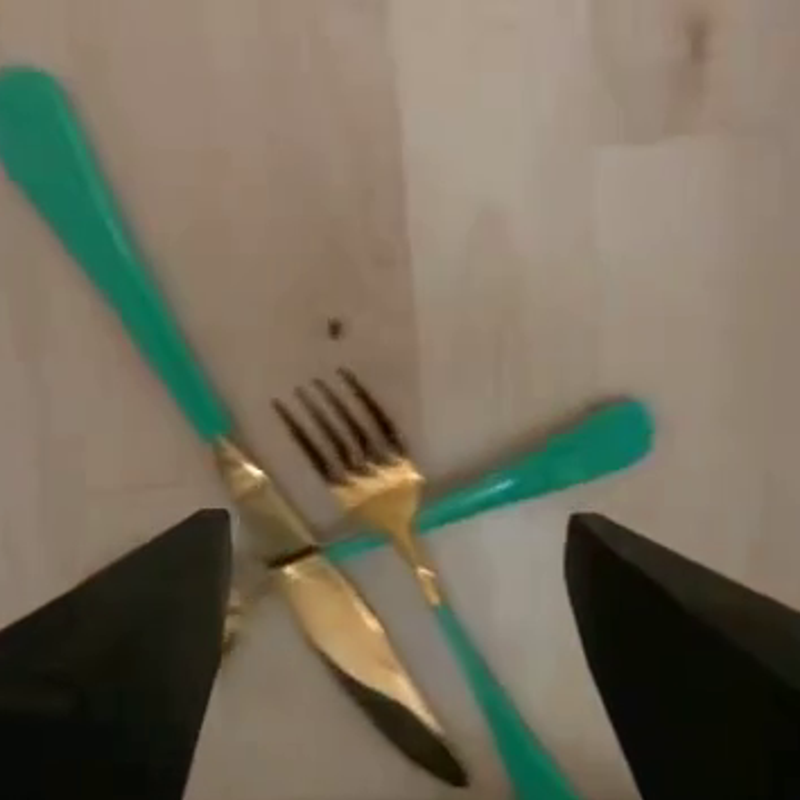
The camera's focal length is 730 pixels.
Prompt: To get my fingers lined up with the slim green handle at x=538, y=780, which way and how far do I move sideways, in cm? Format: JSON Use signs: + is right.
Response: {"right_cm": 5.0}

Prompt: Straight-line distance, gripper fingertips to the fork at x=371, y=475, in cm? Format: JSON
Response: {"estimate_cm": 8.6}

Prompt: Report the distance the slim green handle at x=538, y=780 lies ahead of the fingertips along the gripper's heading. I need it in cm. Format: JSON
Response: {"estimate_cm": 6.6}

